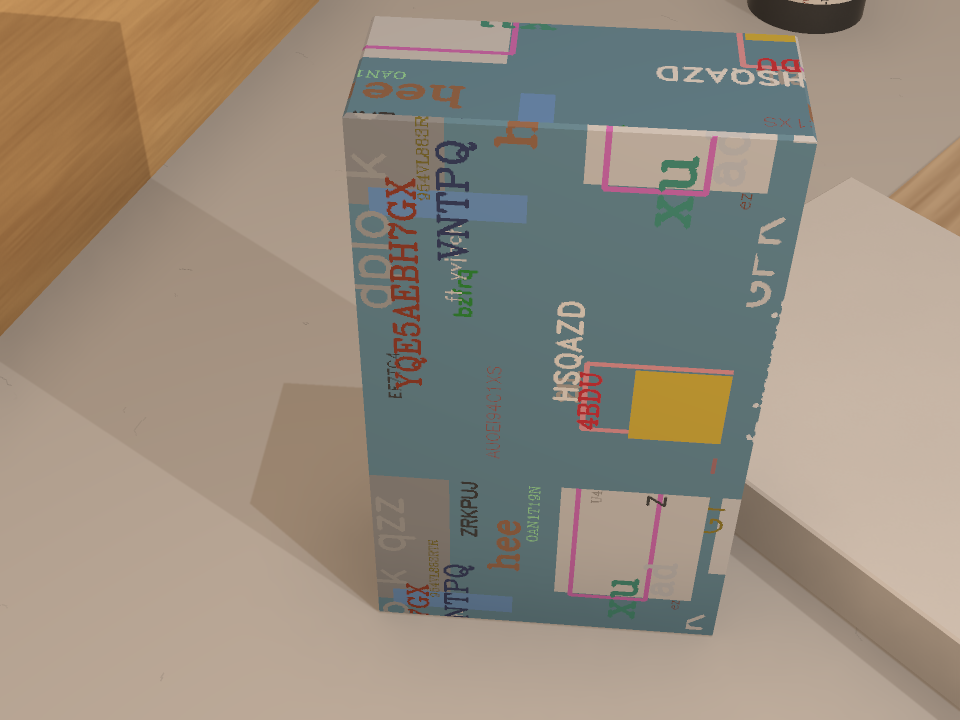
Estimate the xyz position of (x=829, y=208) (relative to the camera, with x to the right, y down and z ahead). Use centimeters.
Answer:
(12.5, -5.4, 47.0)

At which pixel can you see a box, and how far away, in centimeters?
[567, 308], 28.7 centimeters

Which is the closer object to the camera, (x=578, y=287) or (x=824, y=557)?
(x=578, y=287)

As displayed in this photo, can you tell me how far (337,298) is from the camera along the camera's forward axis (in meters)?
0.468

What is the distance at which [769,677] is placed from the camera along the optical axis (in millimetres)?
353

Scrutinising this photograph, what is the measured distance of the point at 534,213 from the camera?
0.270m

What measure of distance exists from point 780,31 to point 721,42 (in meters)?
0.355

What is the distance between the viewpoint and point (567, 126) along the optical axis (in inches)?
10.08

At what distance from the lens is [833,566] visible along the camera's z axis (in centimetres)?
36.0

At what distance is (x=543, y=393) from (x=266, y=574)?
11.8 centimetres

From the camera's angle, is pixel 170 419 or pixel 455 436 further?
pixel 170 419

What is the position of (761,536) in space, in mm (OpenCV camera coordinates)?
(81, 51, 379)

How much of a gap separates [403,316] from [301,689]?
0.383 ft

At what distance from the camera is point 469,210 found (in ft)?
0.890

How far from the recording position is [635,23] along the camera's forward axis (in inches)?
24.31

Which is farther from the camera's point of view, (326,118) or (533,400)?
(326,118)

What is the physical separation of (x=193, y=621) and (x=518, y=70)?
185 millimetres

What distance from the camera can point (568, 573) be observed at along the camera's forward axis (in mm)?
349
